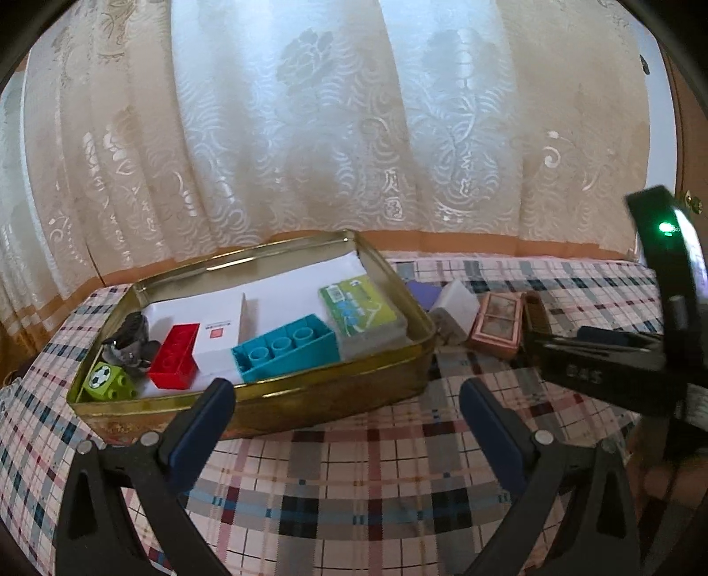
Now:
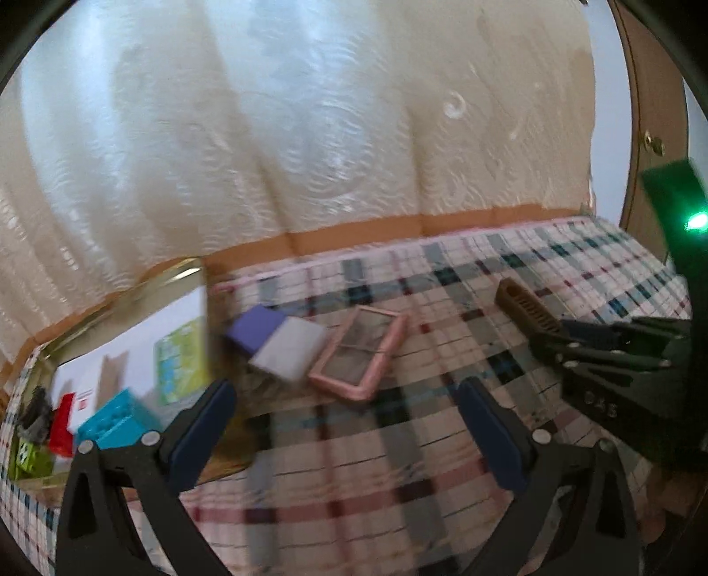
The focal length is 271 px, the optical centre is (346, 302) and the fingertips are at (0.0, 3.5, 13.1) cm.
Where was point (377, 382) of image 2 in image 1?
[519, 339]
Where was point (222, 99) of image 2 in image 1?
[399, 108]
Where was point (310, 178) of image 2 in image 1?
[450, 191]
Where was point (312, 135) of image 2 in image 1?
[459, 159]
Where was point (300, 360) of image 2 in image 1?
[469, 318]
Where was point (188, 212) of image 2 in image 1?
[343, 191]
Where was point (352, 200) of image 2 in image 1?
[475, 215]
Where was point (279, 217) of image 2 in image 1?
[417, 216]
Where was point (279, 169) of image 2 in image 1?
[429, 178]
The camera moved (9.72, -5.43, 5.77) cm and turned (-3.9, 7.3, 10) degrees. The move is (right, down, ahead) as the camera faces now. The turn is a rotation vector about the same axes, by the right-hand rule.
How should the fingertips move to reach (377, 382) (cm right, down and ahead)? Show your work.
In image 1: (519, 339)
Lens distortion: too large to triangulate
Estimated depth ≈ 15.4 cm
Right of the camera ≈ 1.8 cm
Down from the camera ≈ 4.7 cm
Offset = (right, down, depth) - fingertips = (1.8, 4.7, 15.4) - (0.0, 3.5, 13.1) = (1.8, 1.2, 2.3) cm
Would closing now pinch that exact spot? no
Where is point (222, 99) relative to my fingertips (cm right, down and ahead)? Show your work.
In image 1: (399, 108)
Lens distortion: too large to triangulate
Estimated depth ≈ 16.6 cm
Right of the camera ≈ -10.7 cm
Down from the camera ≈ -17.6 cm
Offset = (right, down, depth) - fingertips = (-10.7, -17.6, 16.6) - (0.0, 3.5, 13.1) = (-10.7, -21.1, 3.5) cm
Would closing now pinch that exact spot? no
